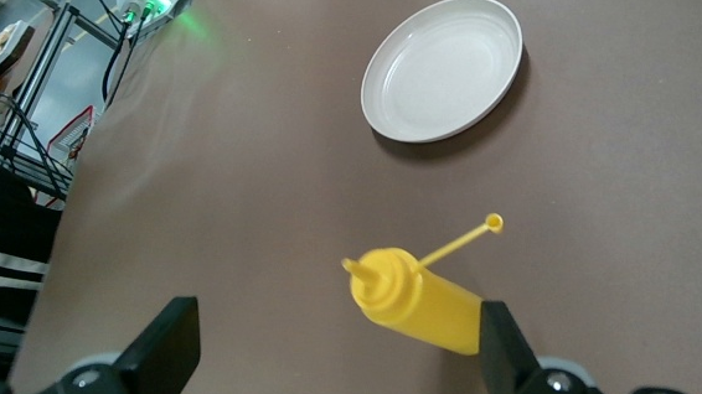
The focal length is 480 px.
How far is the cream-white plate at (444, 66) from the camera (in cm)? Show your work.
Physical size: about 19.8 cm
Edge pixels: (367, 120), (517, 20)
Size in pixels = sqrt((517 - 367)^2 + (120 - 20)^2) = 180 px
Distance from the camera = focal length * physical size / size in pixels = 480 * 19.8 / 180 = 52.8 cm
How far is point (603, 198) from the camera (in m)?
0.392
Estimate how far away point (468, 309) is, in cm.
34.5
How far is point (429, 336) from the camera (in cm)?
32.3
